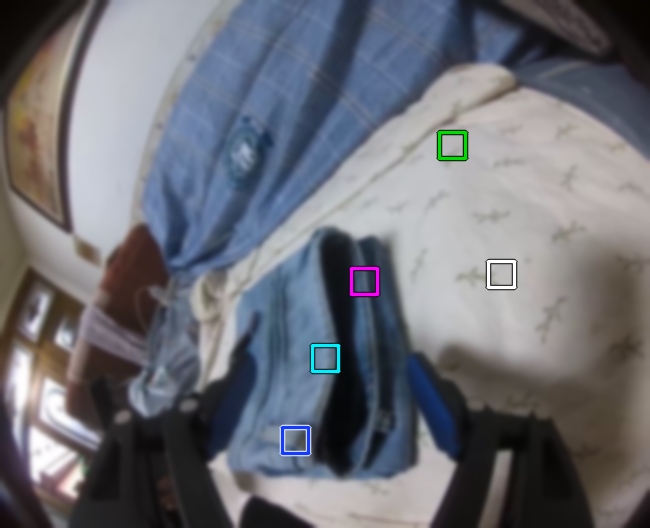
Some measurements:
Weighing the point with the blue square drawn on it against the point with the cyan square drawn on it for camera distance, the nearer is the point with the blue square drawn on it.
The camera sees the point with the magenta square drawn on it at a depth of 0.177 meters.
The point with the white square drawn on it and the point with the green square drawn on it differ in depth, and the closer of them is the point with the white square drawn on it.
